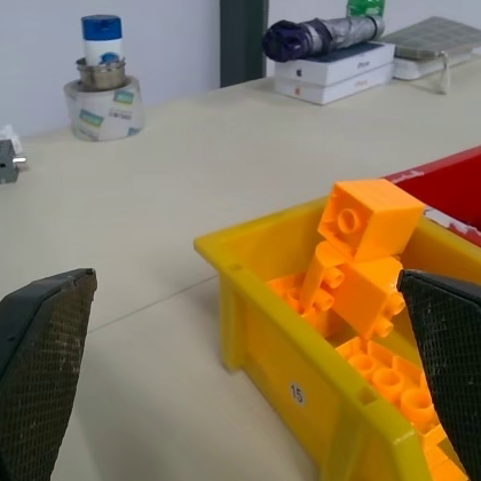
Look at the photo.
[request] Is the 9 cm finger gap wide enough to fit the block seen at (370, 219)? Return JSON.
[reply] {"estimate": true}
[request] Direction in the image for moving the block seen at (370, 219) to the yellow bin seen at (364, 448)? Answer up or down. Return JSON.
[reply] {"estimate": "down"}
